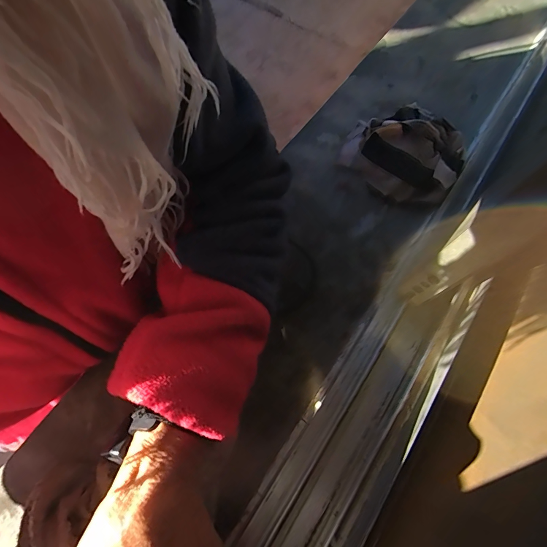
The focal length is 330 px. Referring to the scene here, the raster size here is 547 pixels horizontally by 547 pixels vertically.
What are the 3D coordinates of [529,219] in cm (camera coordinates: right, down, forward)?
(29.9, -6.3, 38.7)

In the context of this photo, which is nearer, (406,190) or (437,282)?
(437,282)

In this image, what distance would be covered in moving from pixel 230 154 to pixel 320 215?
7.04 inches

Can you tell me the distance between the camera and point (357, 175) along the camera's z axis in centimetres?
39.8

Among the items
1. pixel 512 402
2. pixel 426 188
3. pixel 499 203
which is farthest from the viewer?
pixel 499 203

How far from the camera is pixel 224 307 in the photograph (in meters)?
0.213

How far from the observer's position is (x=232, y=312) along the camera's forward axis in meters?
0.215

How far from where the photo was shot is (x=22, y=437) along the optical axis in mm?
367

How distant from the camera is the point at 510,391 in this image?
294 millimetres

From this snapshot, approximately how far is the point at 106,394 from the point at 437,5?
2.353ft

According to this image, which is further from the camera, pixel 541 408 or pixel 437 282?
pixel 541 408

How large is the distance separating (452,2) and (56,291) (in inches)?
26.91

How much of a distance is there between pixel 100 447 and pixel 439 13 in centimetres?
73.8

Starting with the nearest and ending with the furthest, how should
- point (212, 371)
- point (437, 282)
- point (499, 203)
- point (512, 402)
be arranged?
point (212, 371), point (437, 282), point (512, 402), point (499, 203)

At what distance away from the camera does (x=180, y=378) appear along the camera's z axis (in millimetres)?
185

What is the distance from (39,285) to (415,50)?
0.579m

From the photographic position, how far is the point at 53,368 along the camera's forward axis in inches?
8.78

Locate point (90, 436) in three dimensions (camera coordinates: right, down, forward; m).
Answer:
(-0.162, 0.144, 0.294)

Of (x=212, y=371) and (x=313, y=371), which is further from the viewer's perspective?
(x=313, y=371)

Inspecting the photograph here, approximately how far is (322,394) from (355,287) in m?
0.112

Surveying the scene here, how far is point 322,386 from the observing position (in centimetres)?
30.5

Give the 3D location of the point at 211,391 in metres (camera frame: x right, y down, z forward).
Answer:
(-0.036, 0.068, 0.192)

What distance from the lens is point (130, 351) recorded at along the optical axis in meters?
0.189
